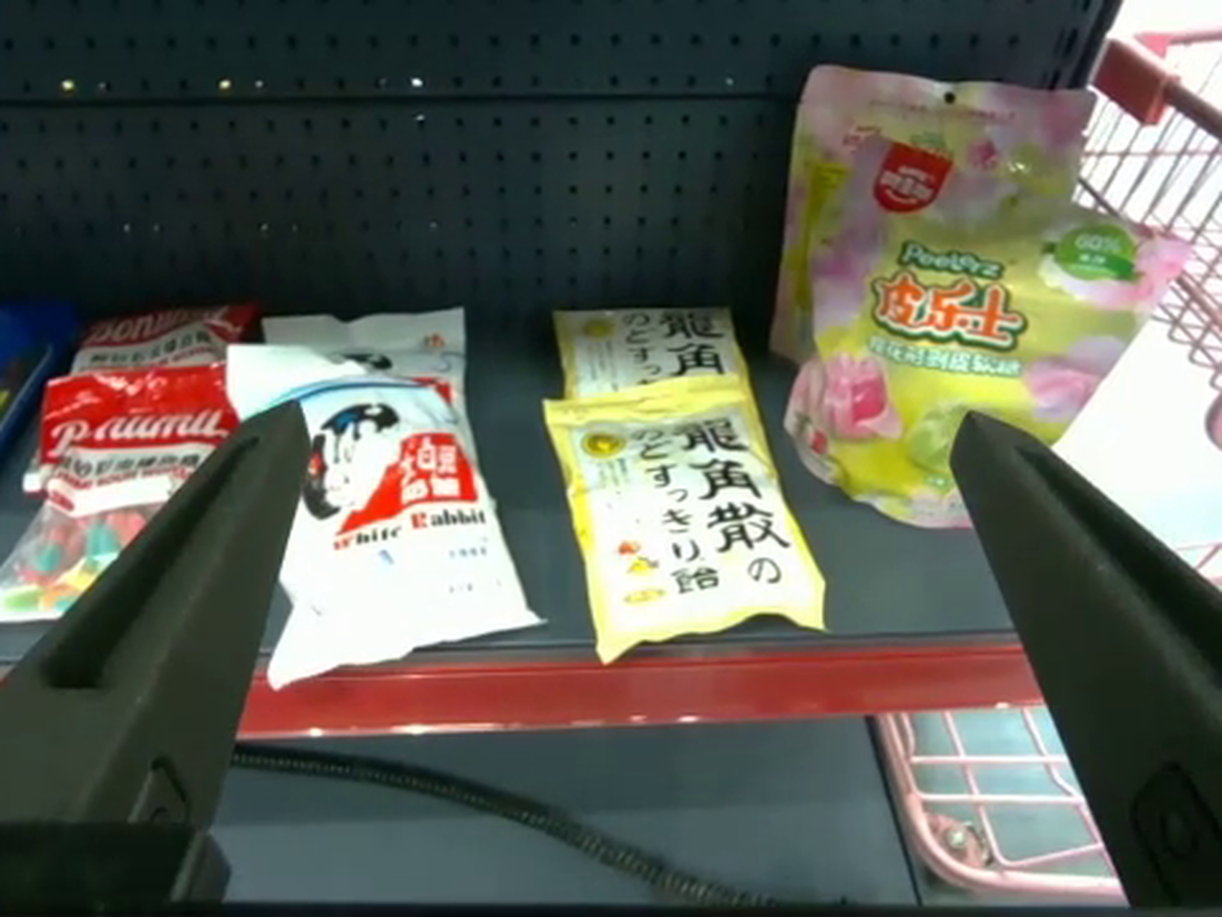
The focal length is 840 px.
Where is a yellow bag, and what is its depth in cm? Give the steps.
Position in the image: (678, 523)
Edge pixels: (580, 537), (779, 494)
Size in the image = √((779 − 580)² + (537 − 494)²) = 204 px
True size ≈ 11.3 cm
Depth = focal length × true size / size in the image = 840 × 11.3 / 204 = 46.5 cm
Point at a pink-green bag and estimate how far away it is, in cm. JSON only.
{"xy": [945, 306], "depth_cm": 41.2}
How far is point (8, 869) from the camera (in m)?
0.061
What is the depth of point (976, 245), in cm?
40.8
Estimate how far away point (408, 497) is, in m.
0.421
